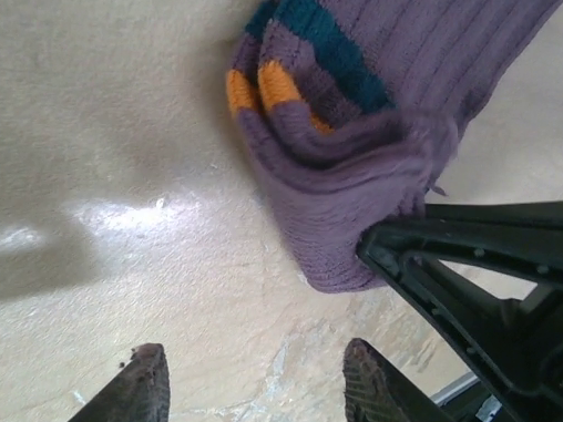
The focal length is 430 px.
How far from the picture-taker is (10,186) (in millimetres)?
85

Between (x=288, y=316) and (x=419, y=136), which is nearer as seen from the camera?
(x=419, y=136)

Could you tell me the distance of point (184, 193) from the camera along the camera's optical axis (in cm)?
11.2

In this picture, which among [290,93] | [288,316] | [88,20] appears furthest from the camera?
[288,316]

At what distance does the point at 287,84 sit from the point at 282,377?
0.124 metres

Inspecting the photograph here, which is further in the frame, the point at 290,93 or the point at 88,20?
the point at 290,93

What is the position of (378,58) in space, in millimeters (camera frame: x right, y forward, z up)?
(28, 129, 45)

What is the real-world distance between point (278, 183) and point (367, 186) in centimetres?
2.4

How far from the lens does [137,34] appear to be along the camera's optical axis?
8.8cm

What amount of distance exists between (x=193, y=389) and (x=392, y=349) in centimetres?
12.3

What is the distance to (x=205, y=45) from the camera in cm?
9.8

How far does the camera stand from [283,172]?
4.21 inches

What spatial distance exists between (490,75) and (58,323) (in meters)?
0.170

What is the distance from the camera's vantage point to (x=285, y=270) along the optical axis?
150 millimetres

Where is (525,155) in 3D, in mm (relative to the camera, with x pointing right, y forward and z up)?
(123, 227, 28)

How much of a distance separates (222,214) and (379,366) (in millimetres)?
62

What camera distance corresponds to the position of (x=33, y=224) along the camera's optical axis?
0.298ft

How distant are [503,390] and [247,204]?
96 mm

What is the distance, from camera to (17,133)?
3.21 inches

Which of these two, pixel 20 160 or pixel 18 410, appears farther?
pixel 18 410

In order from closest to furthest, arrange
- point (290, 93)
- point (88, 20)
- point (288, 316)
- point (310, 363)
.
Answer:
point (88, 20), point (290, 93), point (288, 316), point (310, 363)

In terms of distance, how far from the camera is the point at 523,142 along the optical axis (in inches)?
8.59

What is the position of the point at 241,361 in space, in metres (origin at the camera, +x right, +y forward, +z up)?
(-0.015, 0.157, -0.055)
